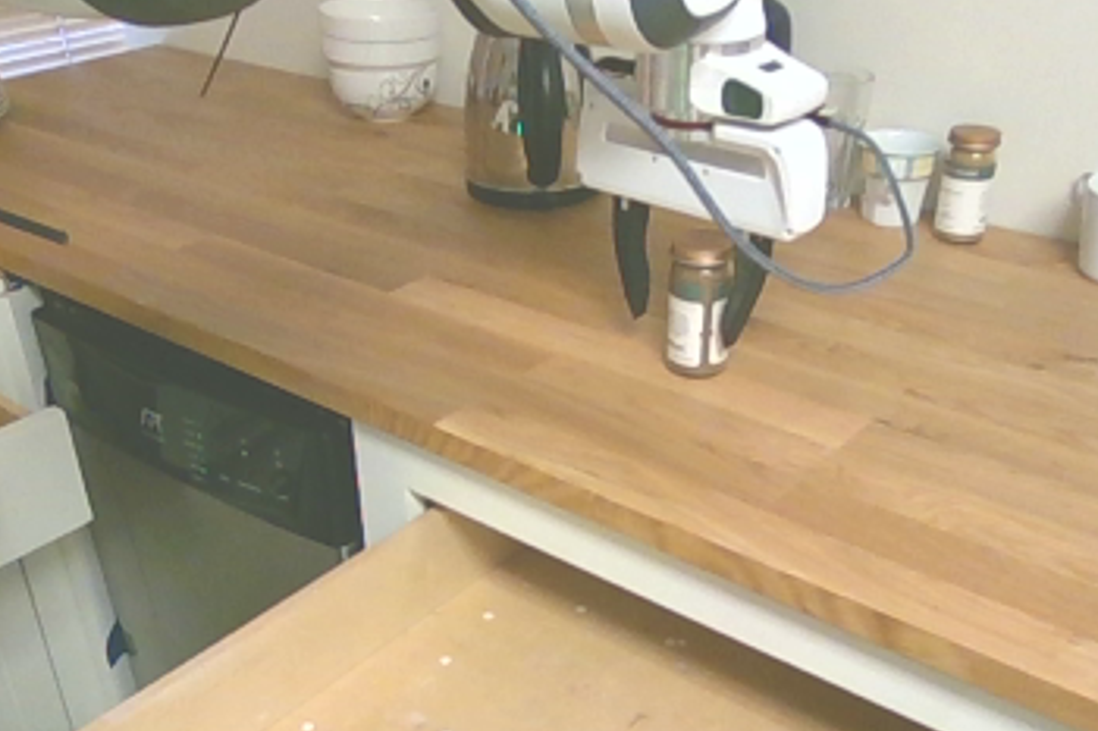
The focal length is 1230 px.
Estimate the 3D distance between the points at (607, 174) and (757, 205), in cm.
13.3
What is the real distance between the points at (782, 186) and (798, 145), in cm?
2.8
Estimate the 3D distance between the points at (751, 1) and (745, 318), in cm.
21.9
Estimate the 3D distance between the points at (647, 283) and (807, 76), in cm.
20.7
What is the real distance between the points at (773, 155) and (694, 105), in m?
0.061
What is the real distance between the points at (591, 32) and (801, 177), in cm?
16.9
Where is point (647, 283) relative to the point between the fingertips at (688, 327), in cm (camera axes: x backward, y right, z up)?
-1.1, -3.0, 3.5
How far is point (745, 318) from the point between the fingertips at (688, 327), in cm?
5.5
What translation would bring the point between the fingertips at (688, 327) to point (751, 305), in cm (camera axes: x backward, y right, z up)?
4.5, 4.0, 1.0
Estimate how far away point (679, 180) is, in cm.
86.7
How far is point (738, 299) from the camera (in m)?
0.882
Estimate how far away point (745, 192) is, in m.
0.833
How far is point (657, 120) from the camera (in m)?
0.847
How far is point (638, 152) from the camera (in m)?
0.883
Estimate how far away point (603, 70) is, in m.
0.891
